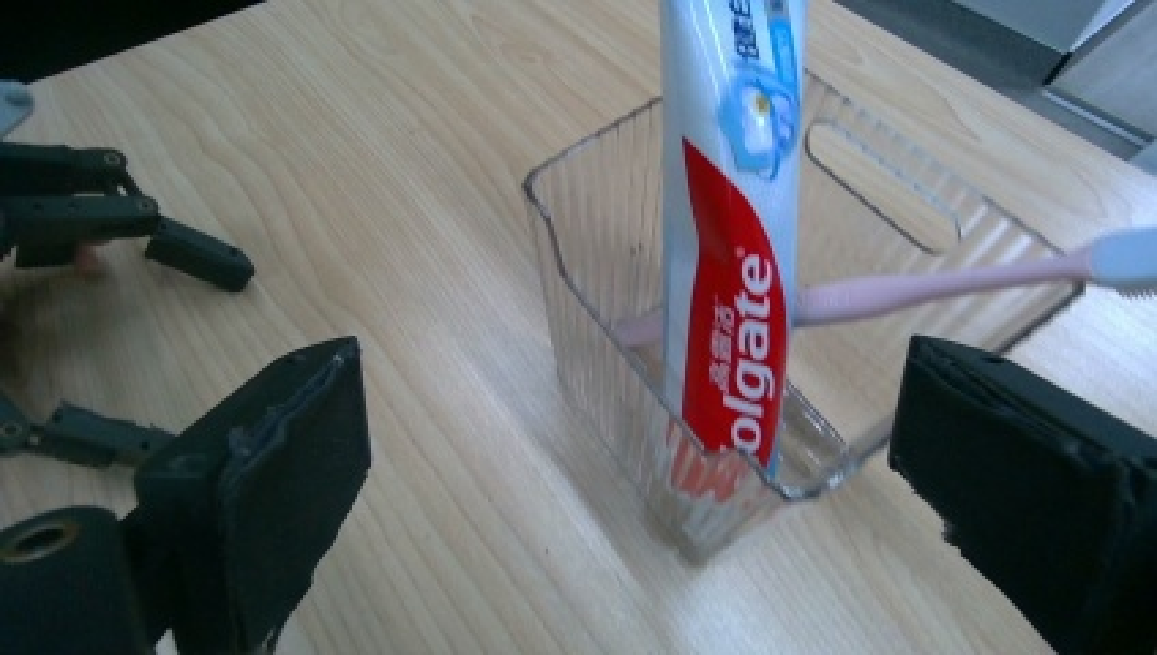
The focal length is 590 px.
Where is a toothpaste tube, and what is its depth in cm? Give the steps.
Position in the image: (732, 39)
Edge pixels: (664, 236), (795, 236)
Size in pixels = 795 - 664 = 131 px
Actual size: about 3.7 cm
Depth = focal length * actual size / size in pixels = 590 * 3.7 / 131 = 16.7 cm
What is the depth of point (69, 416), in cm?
20.1
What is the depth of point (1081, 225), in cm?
29.2
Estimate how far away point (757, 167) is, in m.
0.158
